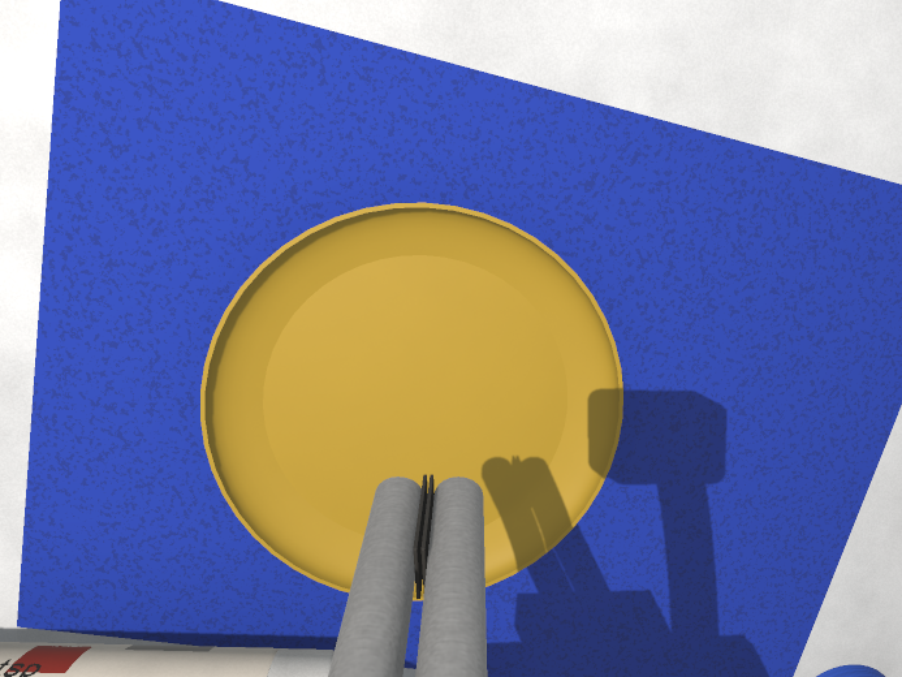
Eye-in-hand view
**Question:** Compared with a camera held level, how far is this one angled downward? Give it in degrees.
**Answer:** 76

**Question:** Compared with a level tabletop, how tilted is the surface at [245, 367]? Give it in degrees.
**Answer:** 20

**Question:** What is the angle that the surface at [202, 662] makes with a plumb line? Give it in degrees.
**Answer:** 13

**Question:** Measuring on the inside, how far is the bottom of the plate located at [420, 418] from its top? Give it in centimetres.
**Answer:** 1.0

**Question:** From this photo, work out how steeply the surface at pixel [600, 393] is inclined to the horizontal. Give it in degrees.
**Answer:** 29

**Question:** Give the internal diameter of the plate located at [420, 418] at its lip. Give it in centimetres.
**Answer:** 14.3

